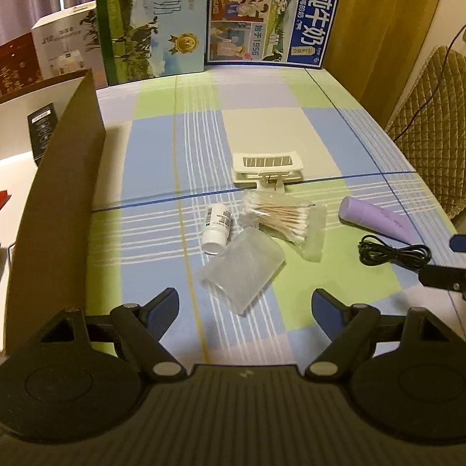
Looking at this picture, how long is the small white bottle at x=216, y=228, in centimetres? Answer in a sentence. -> The span of the small white bottle at x=216, y=228 along its longest direction is 5.3 centimetres.
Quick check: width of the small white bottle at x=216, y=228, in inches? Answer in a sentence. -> The small white bottle at x=216, y=228 is approximately 1.0 inches in width.
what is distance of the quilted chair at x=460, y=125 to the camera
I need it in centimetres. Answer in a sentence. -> The distance between the lens and the quilted chair at x=460, y=125 is 55.8 centimetres.
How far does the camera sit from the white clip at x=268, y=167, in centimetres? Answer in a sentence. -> From the viewpoint of this photo, the white clip at x=268, y=167 is 30.9 centimetres away.
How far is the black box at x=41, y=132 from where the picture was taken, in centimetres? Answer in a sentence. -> The camera sees the black box at x=41, y=132 at a depth of 23.7 centimetres.
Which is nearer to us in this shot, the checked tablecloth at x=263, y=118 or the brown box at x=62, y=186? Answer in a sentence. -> Of the checked tablecloth at x=263, y=118 and the brown box at x=62, y=186, the shallower in depth is the brown box.
